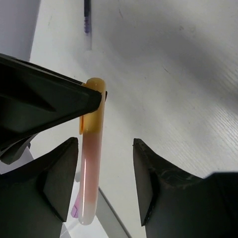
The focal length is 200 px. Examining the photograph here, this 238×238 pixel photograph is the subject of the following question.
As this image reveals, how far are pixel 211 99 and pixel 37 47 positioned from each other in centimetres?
43.4

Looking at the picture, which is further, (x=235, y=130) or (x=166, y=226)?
(x=235, y=130)

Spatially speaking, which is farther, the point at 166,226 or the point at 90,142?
the point at 90,142

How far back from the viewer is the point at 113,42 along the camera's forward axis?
31.3 cm

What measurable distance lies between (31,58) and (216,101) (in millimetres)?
482

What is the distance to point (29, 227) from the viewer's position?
0.070 m

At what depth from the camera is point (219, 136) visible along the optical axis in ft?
0.760

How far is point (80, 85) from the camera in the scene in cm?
13.8

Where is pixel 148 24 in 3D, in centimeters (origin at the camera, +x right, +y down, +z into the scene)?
(4.0, -12.9, 26.5)

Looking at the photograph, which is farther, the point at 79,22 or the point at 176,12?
the point at 79,22

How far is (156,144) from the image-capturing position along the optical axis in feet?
0.968

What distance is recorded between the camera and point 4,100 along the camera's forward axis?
134 millimetres

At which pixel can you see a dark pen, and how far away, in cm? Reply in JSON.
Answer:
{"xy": [87, 19], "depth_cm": 33.6}

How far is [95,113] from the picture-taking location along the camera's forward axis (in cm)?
14.5

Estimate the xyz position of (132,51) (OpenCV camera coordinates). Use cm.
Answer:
(1.9, -10.0, 29.3)

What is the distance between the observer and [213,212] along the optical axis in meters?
0.036

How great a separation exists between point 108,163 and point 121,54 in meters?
0.205

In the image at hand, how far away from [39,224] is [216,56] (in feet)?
0.746
